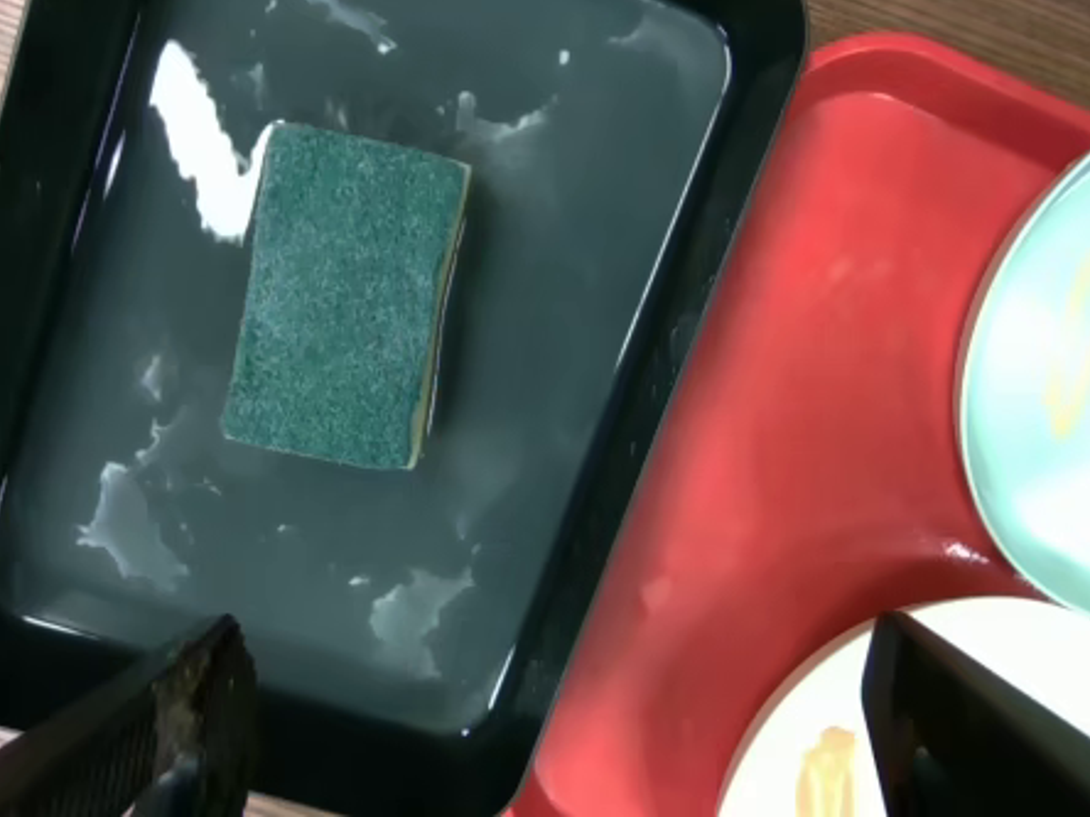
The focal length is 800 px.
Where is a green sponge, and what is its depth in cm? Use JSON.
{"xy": [359, 199], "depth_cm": 21.6}
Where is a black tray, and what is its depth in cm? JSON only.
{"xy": [578, 60], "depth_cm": 24.2}
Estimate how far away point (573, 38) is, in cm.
24.1
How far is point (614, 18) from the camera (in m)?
0.241
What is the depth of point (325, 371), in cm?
22.1
